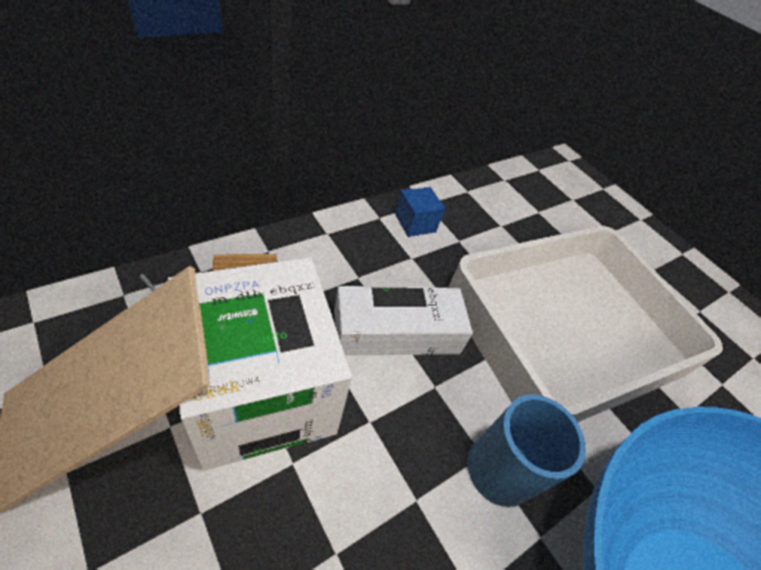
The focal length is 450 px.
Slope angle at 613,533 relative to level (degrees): 42
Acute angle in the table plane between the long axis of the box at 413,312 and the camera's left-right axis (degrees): 7
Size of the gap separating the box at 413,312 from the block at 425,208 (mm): 82
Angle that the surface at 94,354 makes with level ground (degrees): 38
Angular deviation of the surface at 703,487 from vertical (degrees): 46
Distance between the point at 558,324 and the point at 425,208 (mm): 149
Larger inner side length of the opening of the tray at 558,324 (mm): 162
